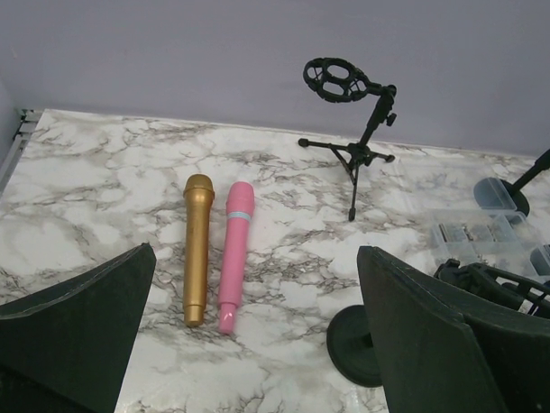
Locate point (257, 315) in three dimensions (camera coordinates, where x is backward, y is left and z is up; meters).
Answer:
(-0.490, 0.025, -0.152)

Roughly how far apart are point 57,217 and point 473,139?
81.9 cm

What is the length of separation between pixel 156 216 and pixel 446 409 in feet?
1.725

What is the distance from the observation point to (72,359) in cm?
8.7

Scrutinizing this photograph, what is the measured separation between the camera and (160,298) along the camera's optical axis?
48.0 cm

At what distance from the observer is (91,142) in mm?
615

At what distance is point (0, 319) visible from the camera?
0.072 m

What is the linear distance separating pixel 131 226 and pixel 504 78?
70.6 cm

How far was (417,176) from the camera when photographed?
28.08 inches

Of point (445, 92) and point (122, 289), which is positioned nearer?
point (122, 289)

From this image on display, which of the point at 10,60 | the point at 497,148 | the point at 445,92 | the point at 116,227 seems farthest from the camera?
the point at 497,148

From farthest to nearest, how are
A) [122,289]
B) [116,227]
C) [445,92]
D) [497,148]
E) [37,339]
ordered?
[497,148]
[445,92]
[116,227]
[122,289]
[37,339]

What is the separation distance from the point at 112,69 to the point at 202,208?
0.297 metres

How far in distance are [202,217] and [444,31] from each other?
48.8cm

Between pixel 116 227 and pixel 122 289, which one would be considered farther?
pixel 116 227

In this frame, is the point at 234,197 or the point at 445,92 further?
the point at 445,92

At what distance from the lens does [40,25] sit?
532 mm

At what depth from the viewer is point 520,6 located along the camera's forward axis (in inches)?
21.49

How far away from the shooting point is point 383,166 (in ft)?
2.342

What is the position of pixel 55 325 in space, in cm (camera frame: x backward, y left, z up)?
(-8.0, 5.1, -2.7)

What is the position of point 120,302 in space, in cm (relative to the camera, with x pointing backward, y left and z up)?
(-11.5, 5.1, -3.2)

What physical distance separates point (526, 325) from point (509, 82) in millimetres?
751

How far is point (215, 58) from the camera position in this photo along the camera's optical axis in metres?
0.593
